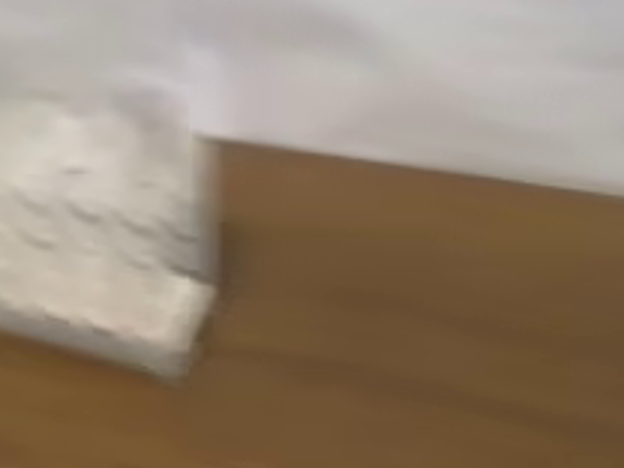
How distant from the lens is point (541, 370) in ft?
1.45

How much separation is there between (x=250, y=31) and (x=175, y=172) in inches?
6.49

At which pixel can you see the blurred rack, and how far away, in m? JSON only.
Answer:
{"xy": [13, 217], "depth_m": 0.390}

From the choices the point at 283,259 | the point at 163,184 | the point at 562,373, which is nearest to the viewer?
the point at 163,184

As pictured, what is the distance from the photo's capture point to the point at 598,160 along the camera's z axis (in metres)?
0.54

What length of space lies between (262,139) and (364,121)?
60 mm

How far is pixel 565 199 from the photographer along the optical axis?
0.54m

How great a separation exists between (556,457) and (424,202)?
0.17m

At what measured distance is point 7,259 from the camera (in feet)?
1.33

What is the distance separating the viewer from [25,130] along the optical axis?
0.40 metres

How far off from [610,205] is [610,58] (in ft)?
0.27

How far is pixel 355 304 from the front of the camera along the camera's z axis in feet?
1.53

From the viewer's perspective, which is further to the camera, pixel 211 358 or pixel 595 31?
pixel 595 31

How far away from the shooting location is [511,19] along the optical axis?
500 millimetres

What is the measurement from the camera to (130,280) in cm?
39.3

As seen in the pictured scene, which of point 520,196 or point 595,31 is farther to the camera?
point 520,196

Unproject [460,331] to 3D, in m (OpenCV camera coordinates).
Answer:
(0.066, 0.044, 0.457)

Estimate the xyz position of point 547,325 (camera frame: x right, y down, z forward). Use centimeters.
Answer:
(10.5, 4.2, 46.5)
